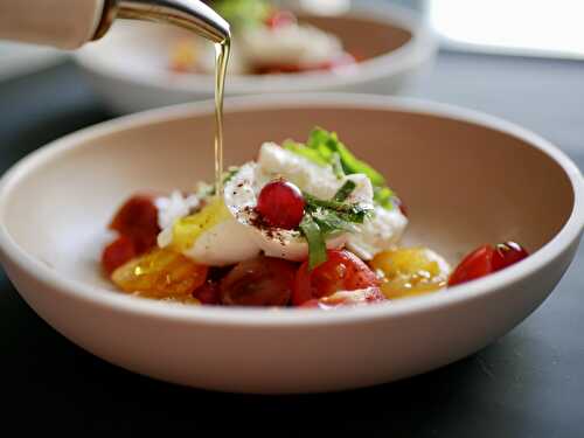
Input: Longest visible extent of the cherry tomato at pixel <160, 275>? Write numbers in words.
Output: Three centimetres.
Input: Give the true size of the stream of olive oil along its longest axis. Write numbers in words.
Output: Five centimetres.
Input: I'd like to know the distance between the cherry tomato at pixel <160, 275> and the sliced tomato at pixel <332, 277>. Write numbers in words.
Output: Six centimetres.
